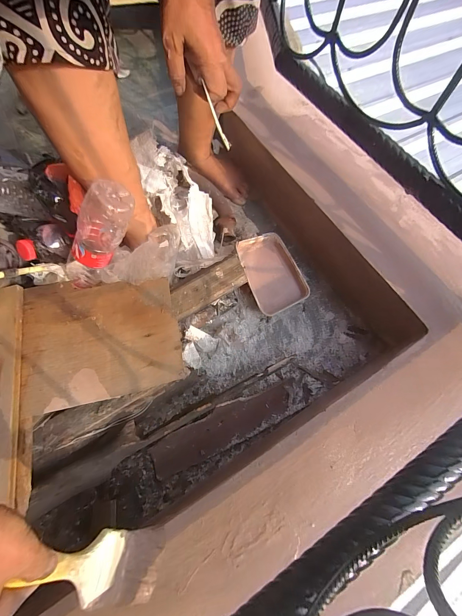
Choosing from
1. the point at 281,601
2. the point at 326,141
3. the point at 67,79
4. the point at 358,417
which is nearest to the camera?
the point at 281,601

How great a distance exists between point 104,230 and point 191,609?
0.505 metres

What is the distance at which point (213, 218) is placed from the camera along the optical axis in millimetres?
625

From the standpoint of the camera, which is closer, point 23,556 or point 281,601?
point 23,556

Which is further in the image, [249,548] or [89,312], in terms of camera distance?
[89,312]

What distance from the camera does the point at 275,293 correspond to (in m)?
0.595

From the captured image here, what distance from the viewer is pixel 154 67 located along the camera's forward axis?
911 mm

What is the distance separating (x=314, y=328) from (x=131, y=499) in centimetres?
45.1

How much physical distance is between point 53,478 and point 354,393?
1.449 ft

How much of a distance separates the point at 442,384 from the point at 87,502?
0.593 meters

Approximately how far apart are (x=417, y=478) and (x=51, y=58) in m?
0.569

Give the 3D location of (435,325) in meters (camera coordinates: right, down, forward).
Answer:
(0.337, 0.029, 0.455)

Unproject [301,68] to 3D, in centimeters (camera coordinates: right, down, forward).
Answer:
(13.9, -47.2, 54.7)

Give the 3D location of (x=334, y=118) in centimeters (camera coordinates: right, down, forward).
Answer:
(19.6, -36.0, 52.6)

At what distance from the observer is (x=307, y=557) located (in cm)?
27.4

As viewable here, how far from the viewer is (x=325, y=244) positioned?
58.9 centimetres

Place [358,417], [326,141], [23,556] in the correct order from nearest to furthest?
[23,556] < [358,417] < [326,141]

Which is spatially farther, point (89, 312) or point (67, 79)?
point (89, 312)

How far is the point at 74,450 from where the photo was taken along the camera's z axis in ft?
1.409

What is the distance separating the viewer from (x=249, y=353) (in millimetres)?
557

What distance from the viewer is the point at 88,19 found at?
0.284 metres

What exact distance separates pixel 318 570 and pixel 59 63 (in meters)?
0.558

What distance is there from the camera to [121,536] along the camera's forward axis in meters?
0.313
